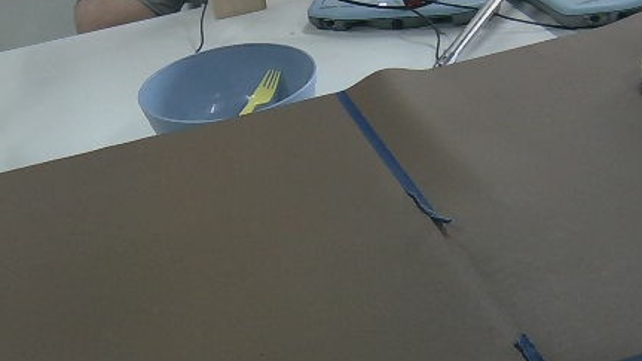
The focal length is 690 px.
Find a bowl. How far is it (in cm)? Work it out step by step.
Position in the image: (204, 88)
Endpoints: (140, 102), (314, 61)
Apparent span = √((314 - 140)² + (102 - 61)²) = 179 px
True span ≈ 19.5 cm
Distance from the camera = focal length · true span / apparent span = 690 · 19.5 / 179 = 75.2 cm
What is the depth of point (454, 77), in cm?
66.1
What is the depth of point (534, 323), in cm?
40.2
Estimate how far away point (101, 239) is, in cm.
53.0
